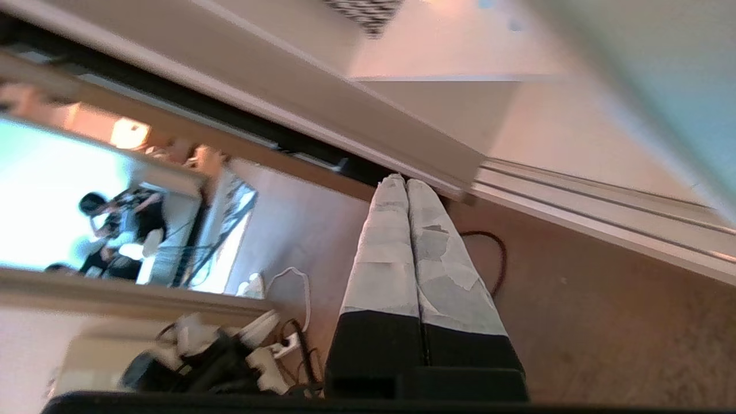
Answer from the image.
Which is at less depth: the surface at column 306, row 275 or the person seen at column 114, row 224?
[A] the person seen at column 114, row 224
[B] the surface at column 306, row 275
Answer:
[B]
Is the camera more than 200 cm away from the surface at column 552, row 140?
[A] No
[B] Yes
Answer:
[A]
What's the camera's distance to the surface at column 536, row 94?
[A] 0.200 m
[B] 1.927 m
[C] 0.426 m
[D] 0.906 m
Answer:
[D]
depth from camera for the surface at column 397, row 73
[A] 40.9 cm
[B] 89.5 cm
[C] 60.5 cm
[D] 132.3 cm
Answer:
[C]
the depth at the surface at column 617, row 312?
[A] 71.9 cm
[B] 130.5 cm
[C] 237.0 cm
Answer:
[A]
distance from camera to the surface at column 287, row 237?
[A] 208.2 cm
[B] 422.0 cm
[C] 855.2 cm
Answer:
[A]
